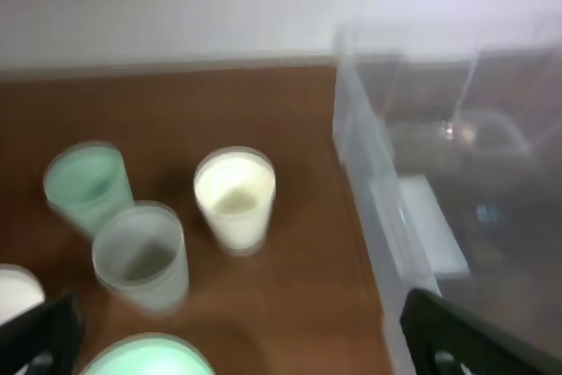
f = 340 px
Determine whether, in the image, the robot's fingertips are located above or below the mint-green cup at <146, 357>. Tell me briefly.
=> The robot's fingertips appear above the mint-green cup at <146, 357> in the image.
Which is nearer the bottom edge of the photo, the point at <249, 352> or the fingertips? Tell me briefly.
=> The point at <249, 352> is closer to the bottom edge than the fingertips.
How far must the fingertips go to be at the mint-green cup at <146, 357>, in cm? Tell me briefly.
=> The mint-green cup at <146, 357> is 22.2 centimetres away.
